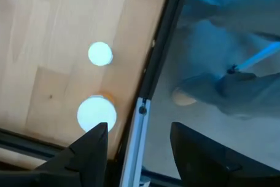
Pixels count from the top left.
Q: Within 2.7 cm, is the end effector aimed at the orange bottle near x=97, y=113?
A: no
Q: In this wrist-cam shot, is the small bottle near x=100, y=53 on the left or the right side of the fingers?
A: left
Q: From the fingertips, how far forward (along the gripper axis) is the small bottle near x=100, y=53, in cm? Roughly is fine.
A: 13 cm
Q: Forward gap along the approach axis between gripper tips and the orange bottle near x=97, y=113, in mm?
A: 111 mm
